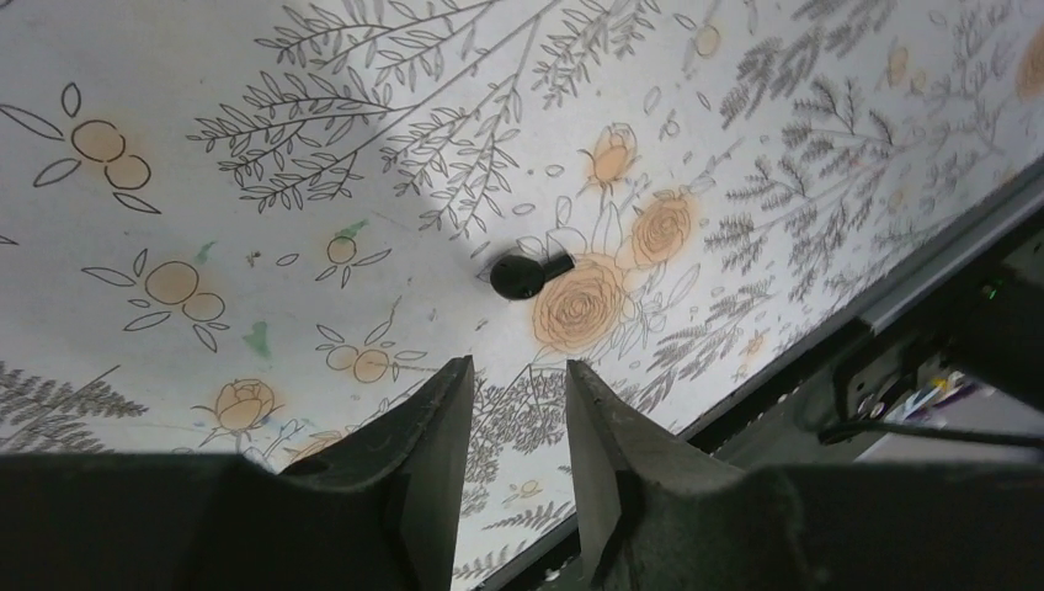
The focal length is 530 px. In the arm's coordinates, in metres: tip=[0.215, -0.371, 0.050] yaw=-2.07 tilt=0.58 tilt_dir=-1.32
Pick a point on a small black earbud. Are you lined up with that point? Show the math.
Small black earbud: at (520, 276)
Going straight down, the gripper lands at: (469, 309)
Error right in the image ≈ 0.015 m
Error up in the image ≈ 0.012 m
Image right, in the arm's axes = (cos(yaw), sin(yaw)) = (cos(-2.07), sin(-2.07)) = (-0.479, -0.878)
Image up, in the arm's axes = (-sin(yaw), cos(yaw)) = (0.878, -0.479)
Move = error right * image right + error up * image up = 0.015 * (-0.479, -0.878) + 0.012 * (0.878, -0.479) = (0.003, -0.019) m
Goal = tip + move = (0.215, -0.371) + (0.003, -0.019) = (0.218, -0.390) m
Length of the move = sqrt(0.003^2 + (-0.019)^2) = 0.019 m
Lined up (within 0.02 m)? 0.019 < 0.02, so yes
